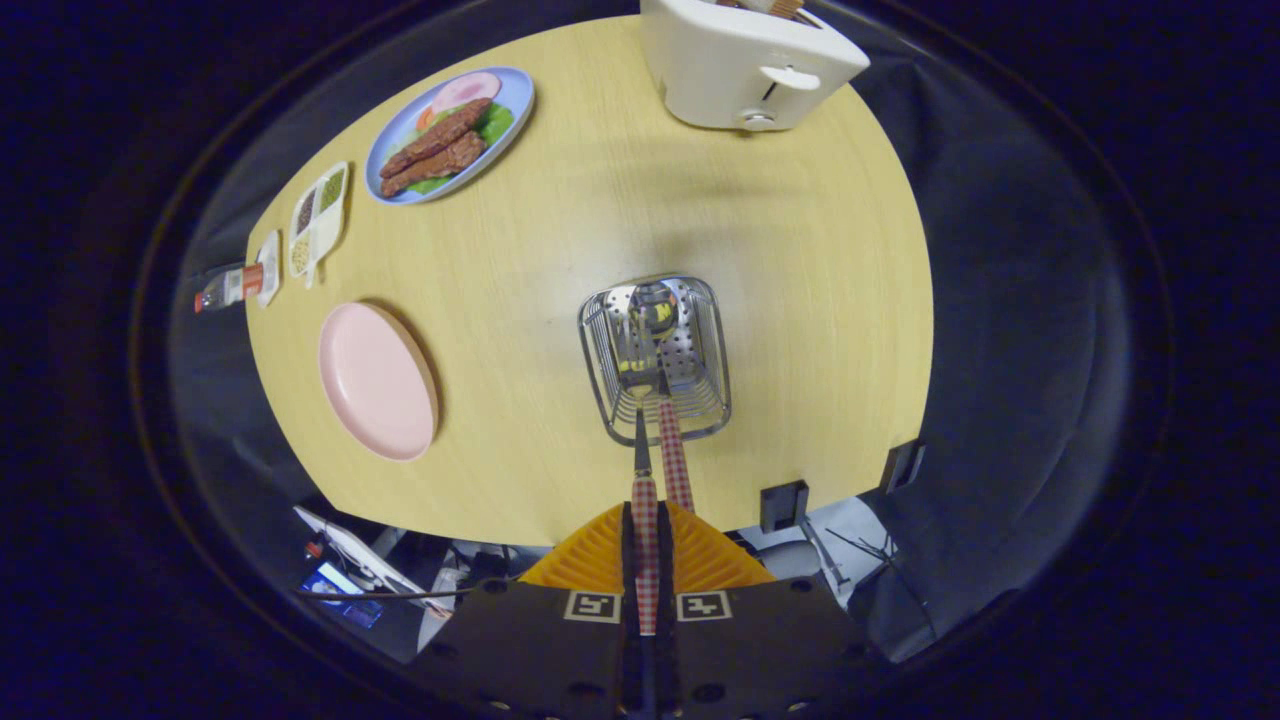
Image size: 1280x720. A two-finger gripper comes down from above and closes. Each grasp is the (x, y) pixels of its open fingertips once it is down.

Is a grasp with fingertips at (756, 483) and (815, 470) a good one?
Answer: No

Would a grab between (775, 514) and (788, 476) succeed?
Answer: No

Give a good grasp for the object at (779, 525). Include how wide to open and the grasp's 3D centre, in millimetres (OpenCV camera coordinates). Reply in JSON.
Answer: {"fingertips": [[751, 520], [811, 486]], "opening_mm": 89, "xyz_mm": [161, 194, 337]}

